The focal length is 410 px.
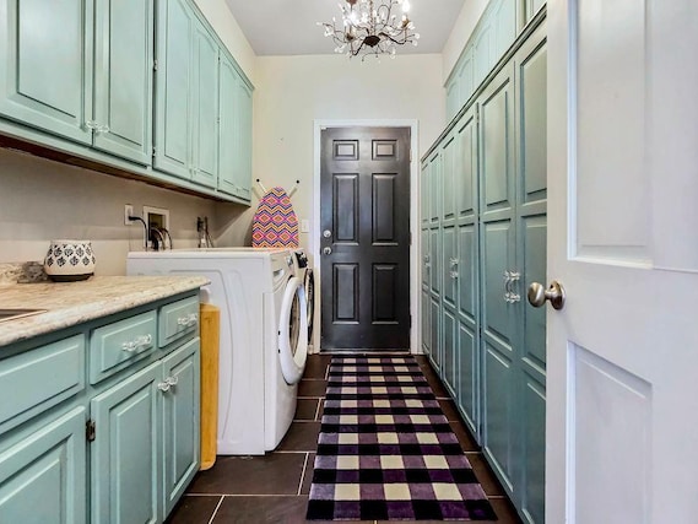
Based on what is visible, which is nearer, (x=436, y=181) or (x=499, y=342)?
(x=499, y=342)

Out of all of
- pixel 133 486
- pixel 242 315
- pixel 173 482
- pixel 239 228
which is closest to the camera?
pixel 133 486

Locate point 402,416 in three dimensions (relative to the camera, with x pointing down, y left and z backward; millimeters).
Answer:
(872, -305, -2294)

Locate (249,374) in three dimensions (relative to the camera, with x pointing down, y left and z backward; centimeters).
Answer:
(51, 45, -185)

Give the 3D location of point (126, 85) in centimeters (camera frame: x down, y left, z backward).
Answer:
(-69, 86, -158)

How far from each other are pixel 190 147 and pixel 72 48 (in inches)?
37.1

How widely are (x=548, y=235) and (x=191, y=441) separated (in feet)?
4.82

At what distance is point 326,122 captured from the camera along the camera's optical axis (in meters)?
3.67

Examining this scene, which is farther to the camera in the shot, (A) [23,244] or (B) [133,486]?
(A) [23,244]

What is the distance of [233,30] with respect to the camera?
304 centimetres

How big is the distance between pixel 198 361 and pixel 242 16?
2636 mm

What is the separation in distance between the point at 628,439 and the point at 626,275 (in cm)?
26

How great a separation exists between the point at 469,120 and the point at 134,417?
1.82m

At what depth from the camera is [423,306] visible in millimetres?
3415

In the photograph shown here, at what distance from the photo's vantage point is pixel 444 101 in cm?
363

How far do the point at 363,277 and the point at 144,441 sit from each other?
261 centimetres

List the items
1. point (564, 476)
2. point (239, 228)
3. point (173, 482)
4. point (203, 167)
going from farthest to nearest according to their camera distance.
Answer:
point (239, 228), point (203, 167), point (173, 482), point (564, 476)

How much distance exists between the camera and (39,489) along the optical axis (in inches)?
31.5

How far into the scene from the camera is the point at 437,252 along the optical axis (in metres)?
2.80

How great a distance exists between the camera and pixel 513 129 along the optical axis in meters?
1.40

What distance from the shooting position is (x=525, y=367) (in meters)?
1.28

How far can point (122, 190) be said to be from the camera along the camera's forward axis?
2.07 meters

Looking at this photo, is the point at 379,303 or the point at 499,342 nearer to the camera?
the point at 499,342
